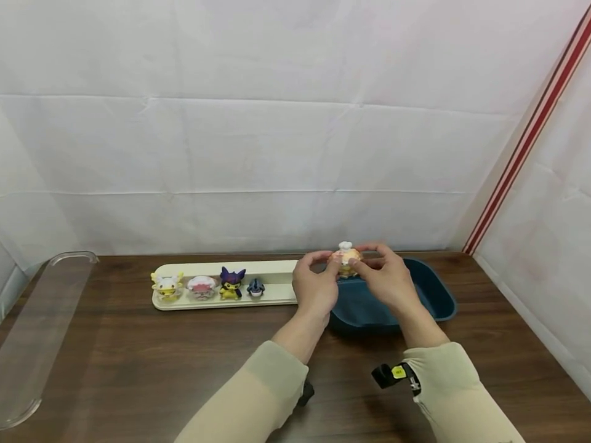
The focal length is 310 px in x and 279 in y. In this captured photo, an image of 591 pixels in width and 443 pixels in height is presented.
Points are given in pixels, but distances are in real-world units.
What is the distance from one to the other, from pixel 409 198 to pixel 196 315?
0.534 meters

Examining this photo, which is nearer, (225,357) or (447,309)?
(225,357)

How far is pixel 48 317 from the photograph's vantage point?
1.668ft

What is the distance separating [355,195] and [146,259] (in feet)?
1.587

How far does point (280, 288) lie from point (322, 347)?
14.2 centimetres

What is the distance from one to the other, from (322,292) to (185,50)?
1.442 ft

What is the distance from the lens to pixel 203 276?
55.8 cm

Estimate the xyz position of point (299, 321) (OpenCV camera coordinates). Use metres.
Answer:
(0.005, 0.153, 0.423)

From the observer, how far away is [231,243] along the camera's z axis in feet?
2.296

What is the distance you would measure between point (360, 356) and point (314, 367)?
0.271 ft

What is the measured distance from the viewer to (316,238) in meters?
0.726

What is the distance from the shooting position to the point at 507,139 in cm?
66.3

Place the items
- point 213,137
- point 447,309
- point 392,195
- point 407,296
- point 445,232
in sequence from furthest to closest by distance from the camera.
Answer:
point 445,232 > point 392,195 > point 447,309 > point 213,137 > point 407,296

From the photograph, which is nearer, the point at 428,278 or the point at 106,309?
the point at 106,309

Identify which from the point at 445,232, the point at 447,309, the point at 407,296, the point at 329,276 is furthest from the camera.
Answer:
the point at 445,232

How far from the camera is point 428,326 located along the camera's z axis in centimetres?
41.5

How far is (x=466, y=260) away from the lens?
2.591 feet

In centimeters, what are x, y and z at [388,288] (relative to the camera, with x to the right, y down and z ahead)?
(13.4, 10.8, 45.1)

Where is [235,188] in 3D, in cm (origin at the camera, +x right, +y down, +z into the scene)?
(-12.1, -7.4, 61.1)

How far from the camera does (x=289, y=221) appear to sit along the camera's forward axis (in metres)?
0.687

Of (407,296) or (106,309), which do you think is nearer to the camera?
(407,296)

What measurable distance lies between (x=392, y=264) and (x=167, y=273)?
1.291 ft

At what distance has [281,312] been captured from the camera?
0.609m
